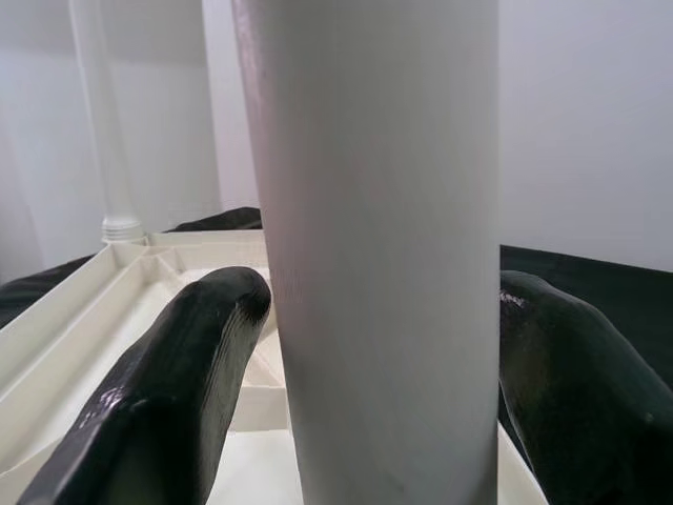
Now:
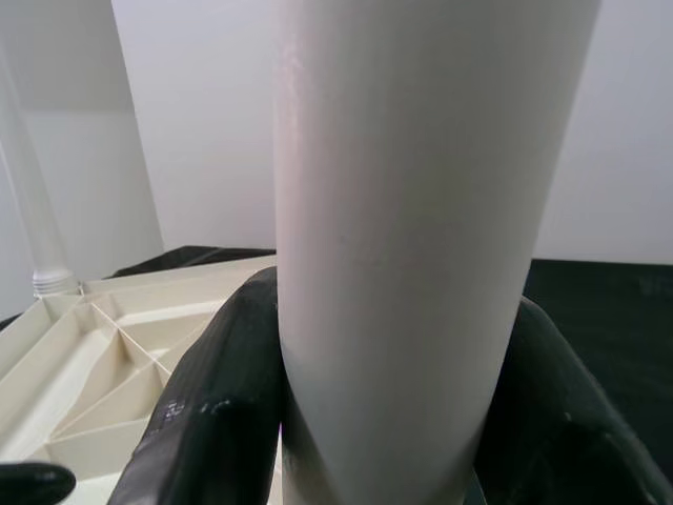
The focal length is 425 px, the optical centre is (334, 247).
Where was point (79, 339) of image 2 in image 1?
[143, 290]
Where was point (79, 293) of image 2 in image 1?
[144, 243]
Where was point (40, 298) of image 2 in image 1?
[109, 244]
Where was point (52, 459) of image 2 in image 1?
hidden
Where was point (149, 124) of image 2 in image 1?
[221, 80]
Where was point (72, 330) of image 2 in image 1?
[136, 280]
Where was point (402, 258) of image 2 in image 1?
out of view
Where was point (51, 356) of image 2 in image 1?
[116, 303]
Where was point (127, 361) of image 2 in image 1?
hidden
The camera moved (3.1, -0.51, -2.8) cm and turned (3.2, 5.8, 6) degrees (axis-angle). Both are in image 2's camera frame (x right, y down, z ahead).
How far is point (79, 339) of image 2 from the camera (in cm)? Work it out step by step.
Same point in image 1: (143, 290)
Lens distortion: small
Corrected for the turn = (143, 290) rotated by (-3.2, -5.8, -6) degrees = (94, 340)
Shift in x = 94 - 79 = 15 px
Pixels from centre = 94 - 334 = -240 px
Depth = (focal length * move right - pixels from centre * move ahead) / shift = (425 * 3.1 - (-240) * (-2.8)) / 15 = (1317.5 - 672) / 15 = 645.5 / 15 = 43.0 cm
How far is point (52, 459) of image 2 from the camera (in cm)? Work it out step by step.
Same point in image 1: hidden, so can't triangulate
Depth ~ 25.3 cm
